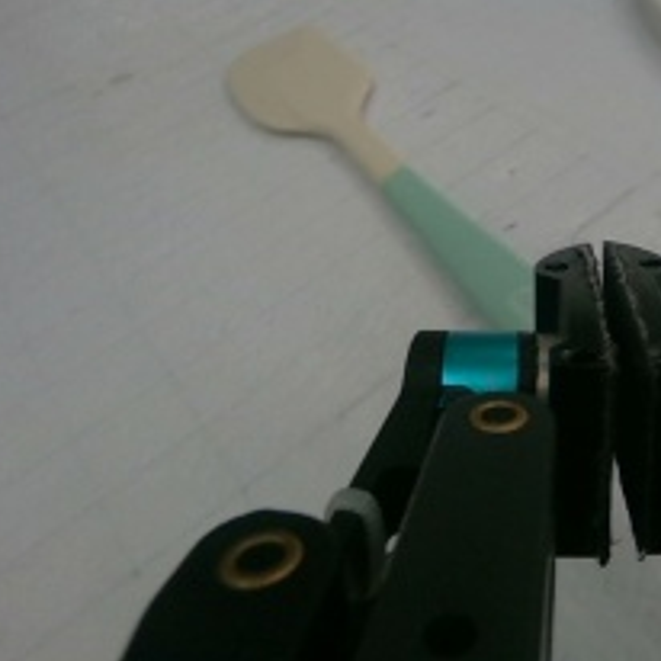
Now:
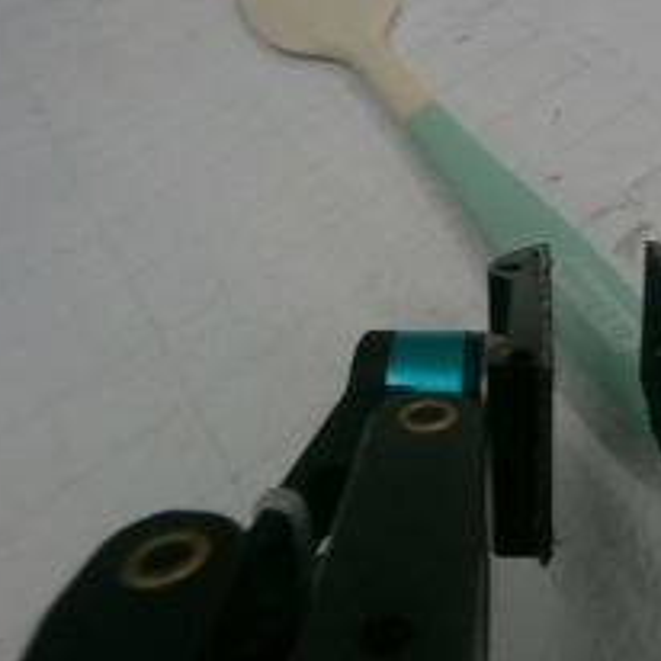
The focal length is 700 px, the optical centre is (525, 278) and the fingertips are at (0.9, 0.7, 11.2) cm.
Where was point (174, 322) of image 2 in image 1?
[183, 363]
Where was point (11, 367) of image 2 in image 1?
[36, 410]
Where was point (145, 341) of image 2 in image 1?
[159, 381]
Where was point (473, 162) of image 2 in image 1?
[441, 216]
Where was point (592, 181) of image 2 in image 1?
[543, 227]
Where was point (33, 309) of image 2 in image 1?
[55, 360]
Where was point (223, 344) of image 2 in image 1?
[228, 380]
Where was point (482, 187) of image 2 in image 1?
[450, 237]
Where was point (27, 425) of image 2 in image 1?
[54, 458]
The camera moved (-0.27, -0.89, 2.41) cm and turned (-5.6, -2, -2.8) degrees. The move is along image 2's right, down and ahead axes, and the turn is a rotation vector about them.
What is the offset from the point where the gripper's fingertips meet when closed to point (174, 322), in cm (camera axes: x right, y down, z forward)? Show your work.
In image 1: (183, 363)
Lens distortion: small
Without the rotation = (183, 363) rotated by (5.6, 2, 2.8) degrees = (213, 278)
Parallax in y = 278 - 322 = -44 px
Pixels from centre = 278 - 278 = 0 px
Depth = (focal length * move down - pixels from centre * move ahead) / parallax = (700 * (-0.89) - 0 * 2.41) / (-44) = (-623 - 0) / (-44) = -623 / (-44) = 14.2 cm
Right of the camera = (x - centre x) * depth / focal length = (174 - 525) * 14.2 / 700 = -7.1 cm
Down from the camera = (y - centre y) * depth / focal length = (322 - 278) * 14.2 / 700 = 0.9 cm
Offset = (right, down, depth) - fingertips = (-7.1, 0.9, 14.2) - (0.9, 0.7, 11.2) = (-8.0, 0.2, 3.0) cm
Would the fingertips close on that exact spot? no
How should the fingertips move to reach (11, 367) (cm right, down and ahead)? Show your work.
In image 1: (36, 410)
Lens distortion: small
Without the rotation = (36, 410) rotated by (5.6, 2, 2.8) degrees = (73, 316)
Parallax in x = 73 - 11 = 62 px
Pixels from centre = 73 - 525 = -452 px
Depth = (focal length * move right - pixels from centre * move ahead) / parallax = (700 * (-0.27) - (-452) * 2.41) / 62 = (-189 - (-1089.32)) / 62 = 900.32 / 62 = 14.5 cm
Right of the camera ~ -10.8 cm
Down from the camera ~ 1.9 cm
Offset = (right, down, depth) - fingertips = (-10.8, 1.9, 14.5) - (0.9, 0.7, 11.2) = (-11.7, 1.2, 3.3) cm
Would the fingertips close on that exact spot? no
